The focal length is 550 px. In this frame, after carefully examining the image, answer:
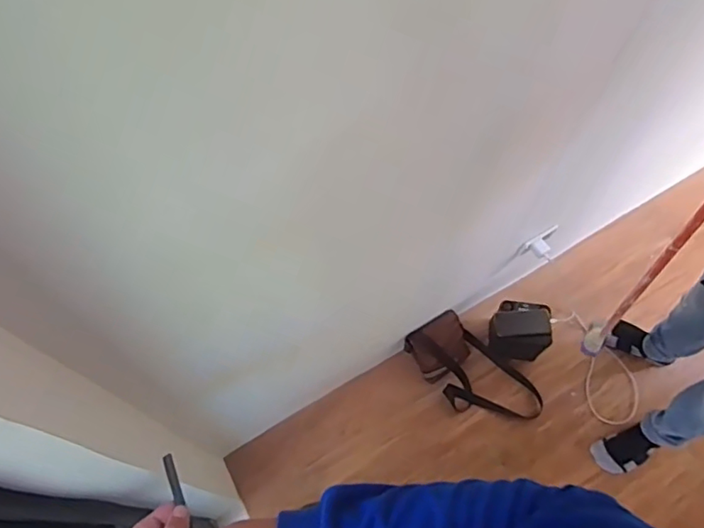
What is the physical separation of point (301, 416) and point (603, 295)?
1135 mm

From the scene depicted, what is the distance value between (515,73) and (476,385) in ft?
3.928

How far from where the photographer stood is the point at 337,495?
1.175 feet

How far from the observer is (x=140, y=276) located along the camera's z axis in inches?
31.78

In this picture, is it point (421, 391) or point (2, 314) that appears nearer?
point (2, 314)

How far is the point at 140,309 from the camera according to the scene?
821 millimetres

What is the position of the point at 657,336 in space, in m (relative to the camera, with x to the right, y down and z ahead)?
(0.939, 0.224, 1.741)

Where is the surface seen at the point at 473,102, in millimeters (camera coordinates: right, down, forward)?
(187, -250, 861)

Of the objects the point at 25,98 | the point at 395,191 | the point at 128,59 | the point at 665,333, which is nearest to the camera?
the point at 25,98

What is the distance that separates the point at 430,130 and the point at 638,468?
1368 mm

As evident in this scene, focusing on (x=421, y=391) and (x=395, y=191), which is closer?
(x=395, y=191)

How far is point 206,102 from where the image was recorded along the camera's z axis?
29.90 inches

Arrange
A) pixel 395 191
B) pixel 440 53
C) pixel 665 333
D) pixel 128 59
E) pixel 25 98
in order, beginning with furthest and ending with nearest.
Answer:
pixel 665 333 > pixel 395 191 > pixel 440 53 > pixel 128 59 > pixel 25 98

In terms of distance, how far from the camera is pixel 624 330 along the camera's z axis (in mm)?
1891

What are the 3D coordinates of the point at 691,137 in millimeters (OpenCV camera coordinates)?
(1245, -465, 2083)

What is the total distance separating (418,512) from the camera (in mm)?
348

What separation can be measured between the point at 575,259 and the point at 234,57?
1.730m

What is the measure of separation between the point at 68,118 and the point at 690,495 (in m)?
1.914

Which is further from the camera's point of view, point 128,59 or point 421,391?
point 421,391

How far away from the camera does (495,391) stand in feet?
5.890

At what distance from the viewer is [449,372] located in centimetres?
178.4

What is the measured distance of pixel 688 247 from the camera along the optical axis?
2182mm

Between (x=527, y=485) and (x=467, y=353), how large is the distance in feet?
4.973
